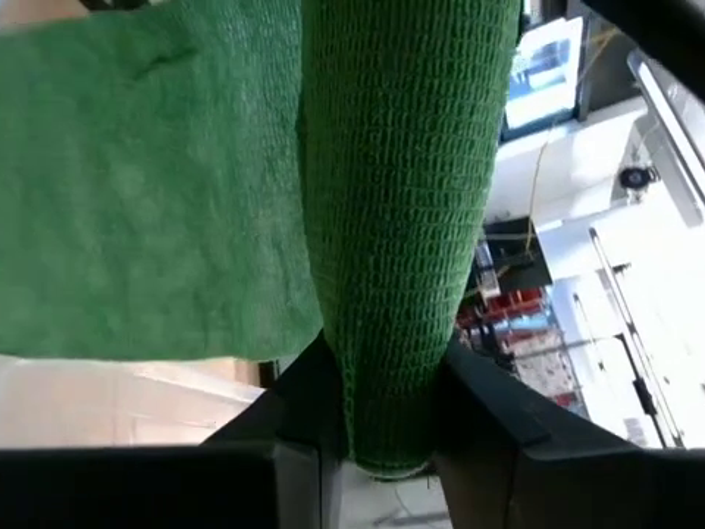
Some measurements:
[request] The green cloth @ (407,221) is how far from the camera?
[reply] 7.6 centimetres
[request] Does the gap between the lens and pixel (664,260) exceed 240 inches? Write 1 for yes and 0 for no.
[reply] 0
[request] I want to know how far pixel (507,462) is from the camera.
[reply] 6.2 centimetres
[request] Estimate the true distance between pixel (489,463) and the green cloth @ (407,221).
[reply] 3.8 centimetres
